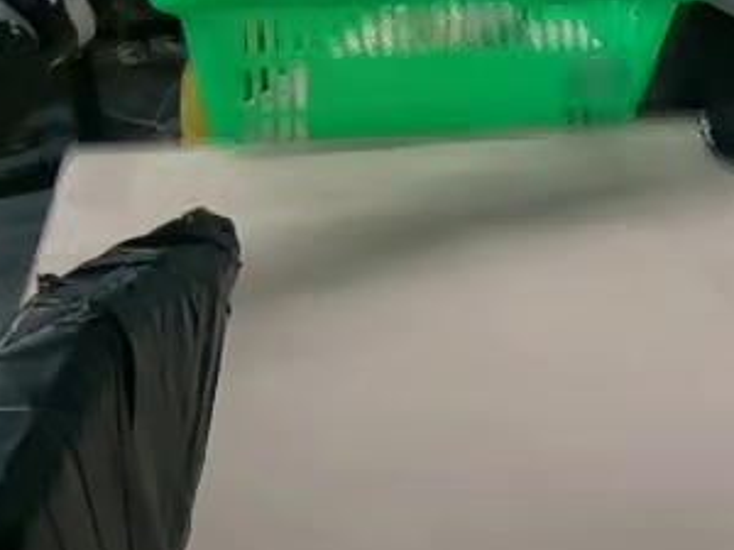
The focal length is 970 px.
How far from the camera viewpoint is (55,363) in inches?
2.79

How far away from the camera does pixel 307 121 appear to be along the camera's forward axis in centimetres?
68.7

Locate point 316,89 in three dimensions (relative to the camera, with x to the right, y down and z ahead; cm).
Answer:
(-3.4, -13.0, 67.4)

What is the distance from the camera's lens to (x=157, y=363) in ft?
0.269

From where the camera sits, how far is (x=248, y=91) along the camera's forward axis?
0.656 meters

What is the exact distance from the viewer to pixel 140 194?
61.8 cm

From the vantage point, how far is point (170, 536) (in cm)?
8.6

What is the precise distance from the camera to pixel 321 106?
0.682 m

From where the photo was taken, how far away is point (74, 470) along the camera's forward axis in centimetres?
6.6

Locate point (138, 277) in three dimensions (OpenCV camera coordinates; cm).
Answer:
(-1.9, 0.0, 8.3)

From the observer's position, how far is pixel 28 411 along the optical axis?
6.6cm
